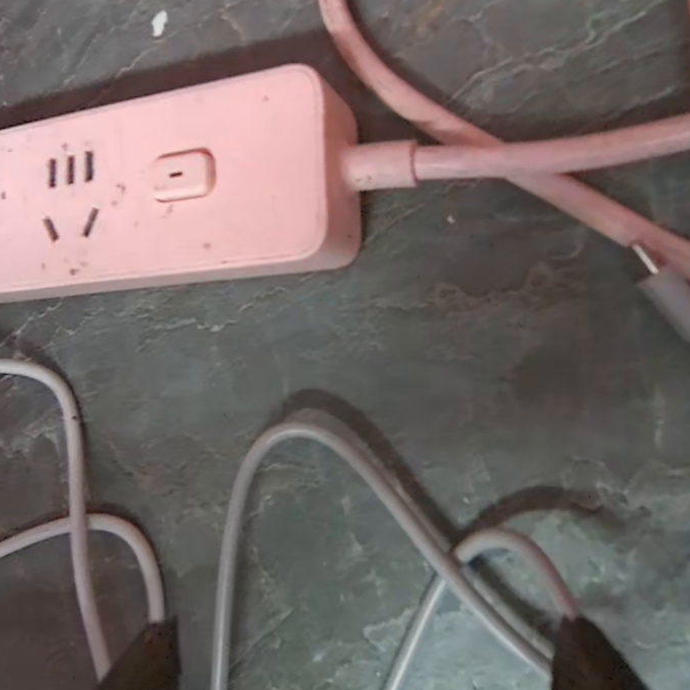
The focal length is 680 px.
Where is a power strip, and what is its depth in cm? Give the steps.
Pixel: (175, 186)
Endpoints: (34, 122), (52, 296)
Apparent size = sqrt((52 - 34)**2 + (296 - 122)**2) = 175 px
True size ~ 4.6 cm
Distance = focal length * true size / apparent size = 680 * 4.6 / 175 = 17.9 cm
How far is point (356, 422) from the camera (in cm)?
17.6
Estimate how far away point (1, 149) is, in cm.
19.3
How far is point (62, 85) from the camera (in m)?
0.23
